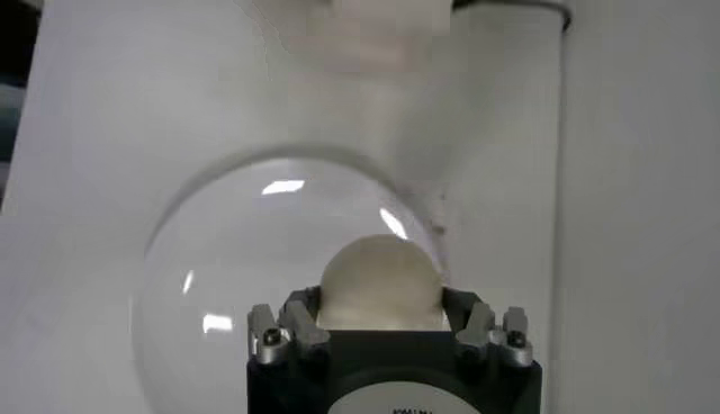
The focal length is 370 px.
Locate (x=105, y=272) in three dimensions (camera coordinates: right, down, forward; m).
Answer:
(-0.258, 0.064, 0.364)

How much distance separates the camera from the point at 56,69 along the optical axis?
14.74 inches

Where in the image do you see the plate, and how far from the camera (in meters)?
(215,281), 0.373 meters

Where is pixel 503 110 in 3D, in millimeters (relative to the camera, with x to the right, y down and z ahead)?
(174, -122, 460)

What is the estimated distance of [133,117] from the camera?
383 mm

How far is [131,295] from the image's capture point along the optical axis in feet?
1.202

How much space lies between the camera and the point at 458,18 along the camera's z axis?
0.460 meters

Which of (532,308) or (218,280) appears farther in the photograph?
(532,308)

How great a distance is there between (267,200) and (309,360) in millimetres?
260

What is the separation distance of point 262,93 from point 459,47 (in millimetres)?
248

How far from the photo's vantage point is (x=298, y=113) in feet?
1.359

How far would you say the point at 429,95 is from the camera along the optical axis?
1.458 ft

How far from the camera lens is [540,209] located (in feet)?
1.502

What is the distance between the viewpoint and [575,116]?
458mm

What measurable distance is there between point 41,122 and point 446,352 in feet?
1.453

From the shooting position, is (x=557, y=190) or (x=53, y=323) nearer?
(x=53, y=323)

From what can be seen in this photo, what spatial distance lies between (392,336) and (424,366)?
0.063 ft

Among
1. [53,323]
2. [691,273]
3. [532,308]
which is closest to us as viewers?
[691,273]
